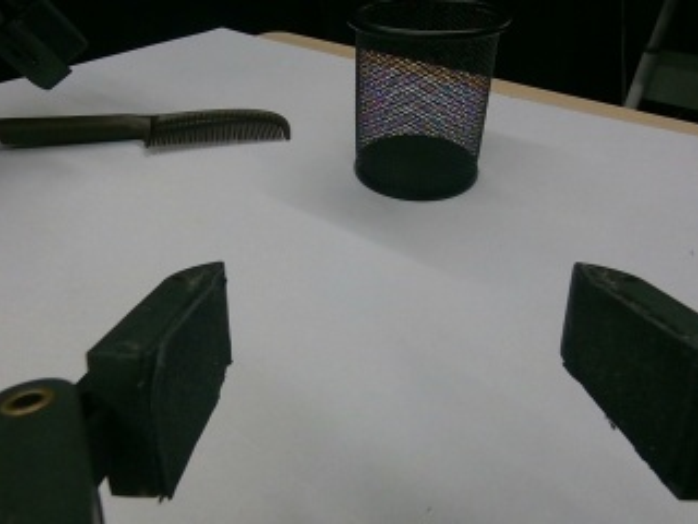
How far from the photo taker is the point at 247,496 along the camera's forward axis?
0.157 metres

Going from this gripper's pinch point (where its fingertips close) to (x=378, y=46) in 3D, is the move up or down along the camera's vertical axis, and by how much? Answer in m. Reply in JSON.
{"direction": "up", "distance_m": 0.119}

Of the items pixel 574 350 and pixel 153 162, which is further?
pixel 153 162

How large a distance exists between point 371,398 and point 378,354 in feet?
0.071

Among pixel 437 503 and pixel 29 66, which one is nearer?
pixel 437 503

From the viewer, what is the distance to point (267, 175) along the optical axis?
32.1cm

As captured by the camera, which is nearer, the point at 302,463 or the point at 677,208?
the point at 302,463

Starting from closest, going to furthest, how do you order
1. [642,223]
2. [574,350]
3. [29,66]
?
1. [574,350]
2. [642,223]
3. [29,66]

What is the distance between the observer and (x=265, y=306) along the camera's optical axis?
22.5 centimetres

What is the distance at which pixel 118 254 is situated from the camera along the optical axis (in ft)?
0.843

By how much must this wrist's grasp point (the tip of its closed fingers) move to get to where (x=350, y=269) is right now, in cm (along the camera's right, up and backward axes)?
(-1.0, 0.2, -13.2)

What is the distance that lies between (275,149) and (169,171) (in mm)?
77

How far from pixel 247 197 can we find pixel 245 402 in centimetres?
15.1

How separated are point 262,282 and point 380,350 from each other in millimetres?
71

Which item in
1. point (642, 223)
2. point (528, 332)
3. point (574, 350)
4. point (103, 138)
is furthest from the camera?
point (103, 138)

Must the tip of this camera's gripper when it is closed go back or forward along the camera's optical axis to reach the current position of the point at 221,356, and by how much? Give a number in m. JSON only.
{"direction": "back", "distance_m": 0.023}

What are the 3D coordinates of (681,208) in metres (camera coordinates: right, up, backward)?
(0.203, 0.033, -0.285)

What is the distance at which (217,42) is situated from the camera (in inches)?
22.14

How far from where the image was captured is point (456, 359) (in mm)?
200

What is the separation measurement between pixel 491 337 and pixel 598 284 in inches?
5.00

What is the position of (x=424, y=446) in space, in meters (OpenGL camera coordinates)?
(0.027, -0.066, -0.170)

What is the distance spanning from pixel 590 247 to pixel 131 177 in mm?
289

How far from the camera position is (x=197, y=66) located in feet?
1.623

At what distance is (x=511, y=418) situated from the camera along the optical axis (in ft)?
0.585

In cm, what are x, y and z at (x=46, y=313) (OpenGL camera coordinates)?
(-14.2, -2.4, -22.3)

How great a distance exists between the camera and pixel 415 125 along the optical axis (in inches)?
10.41

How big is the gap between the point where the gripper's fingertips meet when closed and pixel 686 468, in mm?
64
